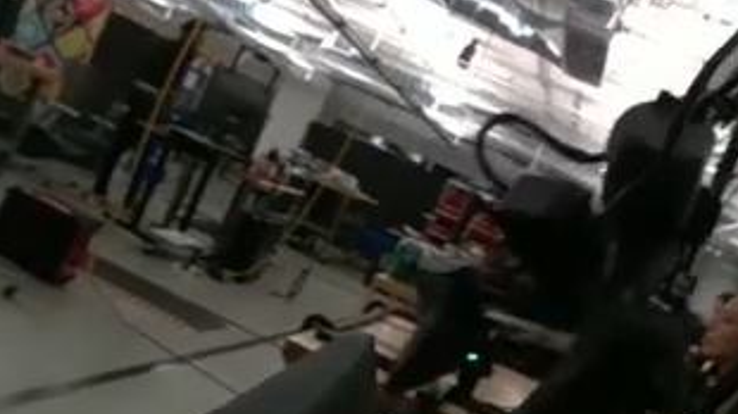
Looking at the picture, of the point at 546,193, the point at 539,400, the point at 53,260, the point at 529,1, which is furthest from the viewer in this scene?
the point at 529,1

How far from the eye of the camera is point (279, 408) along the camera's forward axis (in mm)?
82

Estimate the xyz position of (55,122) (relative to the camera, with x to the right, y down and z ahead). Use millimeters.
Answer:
(-2084, -566, 5659)

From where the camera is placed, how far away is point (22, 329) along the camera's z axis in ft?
11.879

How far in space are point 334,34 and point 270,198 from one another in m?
1.284

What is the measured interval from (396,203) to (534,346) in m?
5.328

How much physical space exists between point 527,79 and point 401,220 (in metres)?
1.388

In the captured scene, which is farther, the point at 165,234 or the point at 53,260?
the point at 165,234

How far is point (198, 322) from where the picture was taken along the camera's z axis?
4.627m

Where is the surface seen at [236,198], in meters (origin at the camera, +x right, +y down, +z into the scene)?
(-0.912, -0.054, 5.733)

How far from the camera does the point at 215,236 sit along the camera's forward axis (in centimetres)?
576.7

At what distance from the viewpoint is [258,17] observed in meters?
5.837

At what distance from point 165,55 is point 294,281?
1843 millimetres

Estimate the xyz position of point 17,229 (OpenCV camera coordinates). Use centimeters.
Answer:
(-180.5, 12.5, 437.2)

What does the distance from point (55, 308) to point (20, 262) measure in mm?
467

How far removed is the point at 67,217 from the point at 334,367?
177.77 inches

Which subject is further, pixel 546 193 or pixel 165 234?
pixel 165 234

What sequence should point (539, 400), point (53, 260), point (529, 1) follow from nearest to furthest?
point (539, 400)
point (53, 260)
point (529, 1)

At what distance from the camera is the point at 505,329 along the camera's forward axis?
0.451m

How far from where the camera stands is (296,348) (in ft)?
5.826

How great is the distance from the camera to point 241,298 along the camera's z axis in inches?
215.98

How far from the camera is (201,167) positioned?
18.991 feet

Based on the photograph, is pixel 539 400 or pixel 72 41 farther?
pixel 72 41
